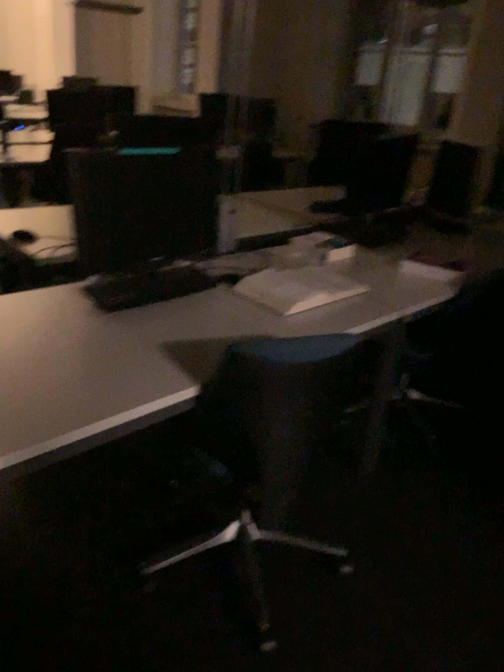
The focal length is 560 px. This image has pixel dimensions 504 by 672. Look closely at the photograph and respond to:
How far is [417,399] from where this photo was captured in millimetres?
2734

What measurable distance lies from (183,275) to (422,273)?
0.94 meters

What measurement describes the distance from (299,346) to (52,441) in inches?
22.0

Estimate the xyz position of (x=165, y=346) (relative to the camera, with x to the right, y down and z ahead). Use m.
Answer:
(-0.23, 0.05, 1.48)

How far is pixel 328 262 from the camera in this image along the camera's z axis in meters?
2.15

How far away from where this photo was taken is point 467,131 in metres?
2.87

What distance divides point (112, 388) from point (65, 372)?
130mm

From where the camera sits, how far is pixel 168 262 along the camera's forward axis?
6.23 ft

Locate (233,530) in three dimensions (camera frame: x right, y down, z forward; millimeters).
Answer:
(-56, 646, 1802)

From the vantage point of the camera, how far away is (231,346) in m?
1.36

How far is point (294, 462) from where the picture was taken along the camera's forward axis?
1.45m

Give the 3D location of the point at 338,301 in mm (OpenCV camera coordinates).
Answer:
(284, -87, 1822)

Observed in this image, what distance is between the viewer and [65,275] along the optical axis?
7.24 feet

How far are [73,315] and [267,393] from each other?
642 millimetres

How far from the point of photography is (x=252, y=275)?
6.52 ft

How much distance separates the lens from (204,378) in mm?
1374
